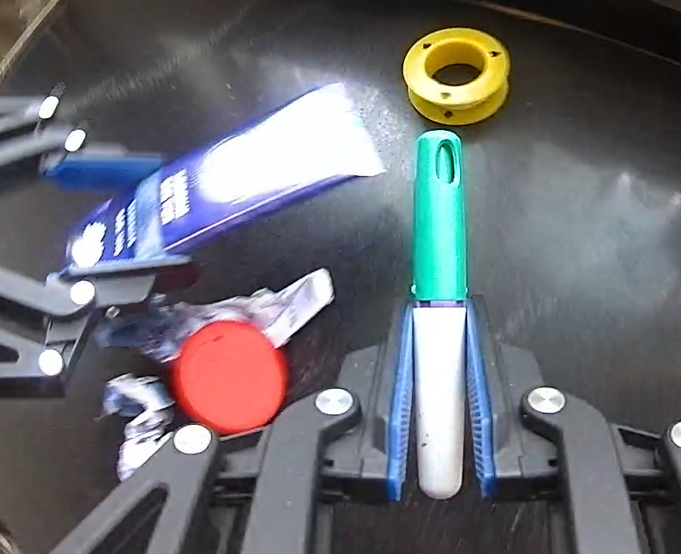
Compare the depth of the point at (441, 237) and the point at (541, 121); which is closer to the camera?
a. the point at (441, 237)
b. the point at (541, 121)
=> a.
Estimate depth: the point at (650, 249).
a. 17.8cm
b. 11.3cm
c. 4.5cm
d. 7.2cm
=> a.
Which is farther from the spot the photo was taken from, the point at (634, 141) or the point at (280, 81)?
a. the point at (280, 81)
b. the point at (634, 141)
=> a.
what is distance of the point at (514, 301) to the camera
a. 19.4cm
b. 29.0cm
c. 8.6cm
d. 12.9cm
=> a.
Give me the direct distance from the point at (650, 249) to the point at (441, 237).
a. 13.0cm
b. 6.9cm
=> a.
